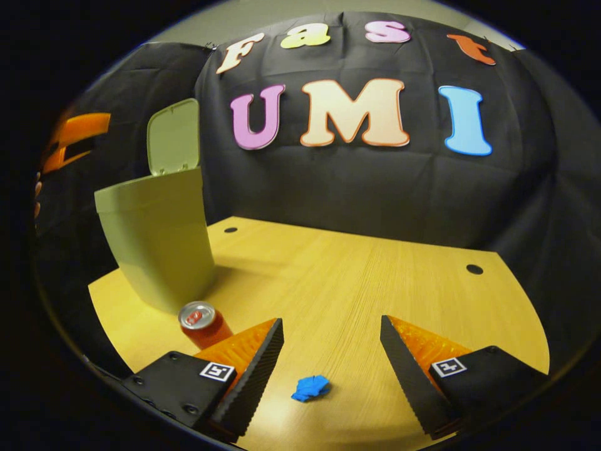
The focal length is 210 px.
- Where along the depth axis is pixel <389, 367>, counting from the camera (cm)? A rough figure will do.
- Approx. 20 centimeters.
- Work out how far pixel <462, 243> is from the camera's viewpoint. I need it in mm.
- Approx. 497 millimeters.
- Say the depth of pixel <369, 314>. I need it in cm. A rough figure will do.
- Approx. 32 centimeters.
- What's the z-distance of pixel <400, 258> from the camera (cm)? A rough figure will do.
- Approx. 49 centimeters.
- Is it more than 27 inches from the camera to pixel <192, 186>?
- No.
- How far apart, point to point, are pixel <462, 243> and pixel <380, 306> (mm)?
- Approx. 431 millimeters.
